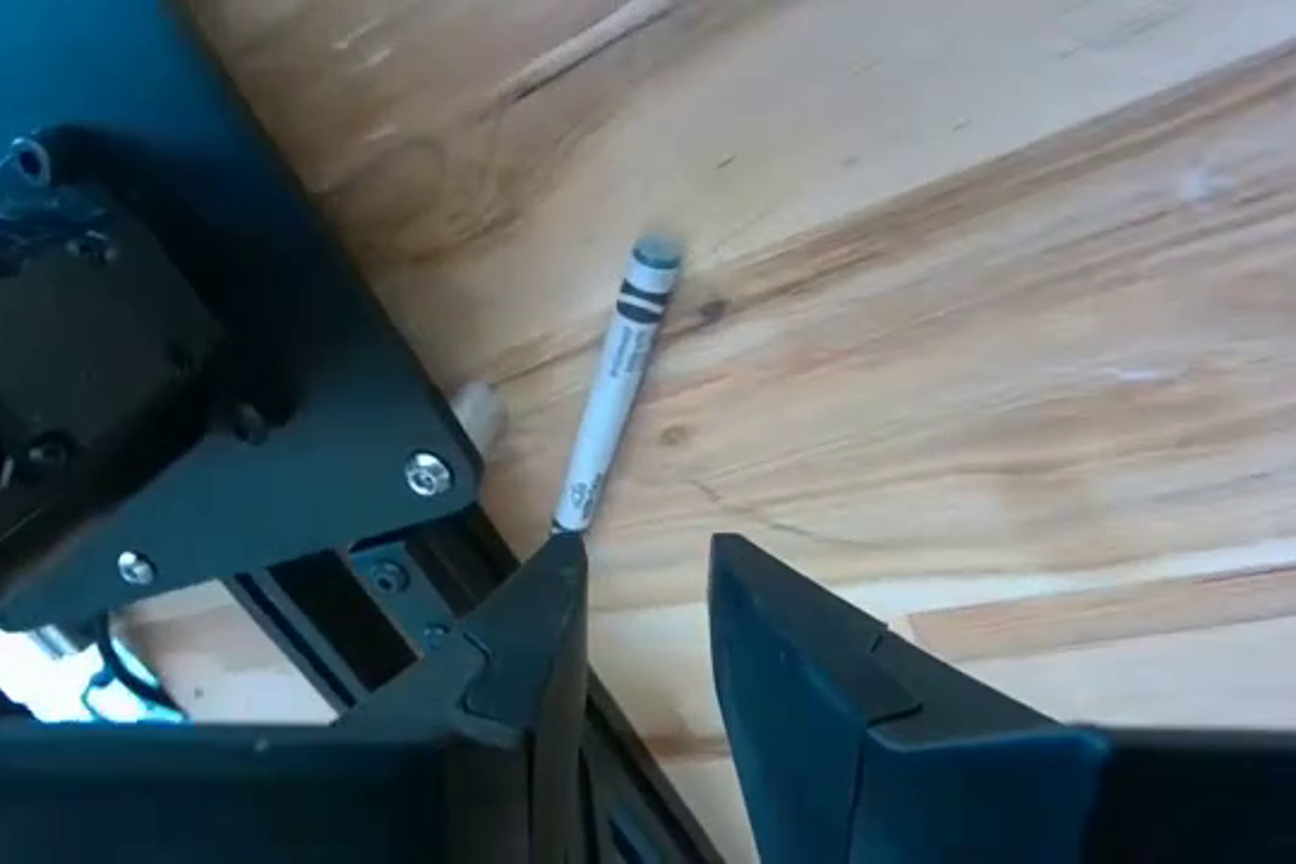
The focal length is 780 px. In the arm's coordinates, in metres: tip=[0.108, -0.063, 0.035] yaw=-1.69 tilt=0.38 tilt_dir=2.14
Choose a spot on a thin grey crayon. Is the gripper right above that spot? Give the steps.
Thin grey crayon: pixel (610, 382)
Going straight down, the gripper lands at: (714, 395)
Offset right in the image: about -0.019 m
Offset up in the image: about 0.003 m
Image right, in the arm's axes = (cos(yaw), sin(yaw)) = (cos(-1.69), sin(-1.69)) = (-0.119, -0.993)
Image up, in the arm's axes = (-sin(yaw), cos(yaw)) = (0.993, -0.119)
Move = offset right * image right + offset up * image up = -0.019 * (-0.119, -0.993) + 0.003 * (0.993, -0.119) = (0.005, 0.019) m
Goal = tip + move = (0.108, -0.063) + (0.005, 0.019) = (0.113, -0.044) m
Distance to move = sqrt(0.005^2 + 0.019^2) = 0.01965 m
Lined up (within 0.02 m)? 0.01965 < 0.02, so yes
